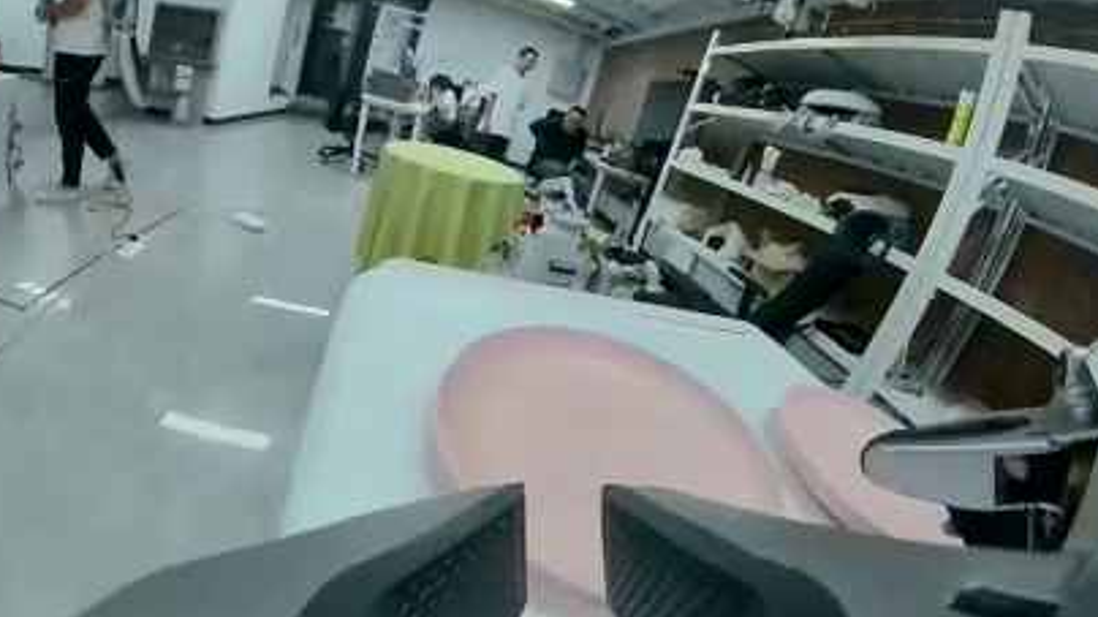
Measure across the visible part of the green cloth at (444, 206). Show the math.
Physical size ≈ 60.2 cm
Opposite edges: (368, 206), (520, 206)
Apparent size = 520 − 368 = 152 px
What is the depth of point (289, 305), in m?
1.58
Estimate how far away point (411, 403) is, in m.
0.28
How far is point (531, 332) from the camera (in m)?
0.39
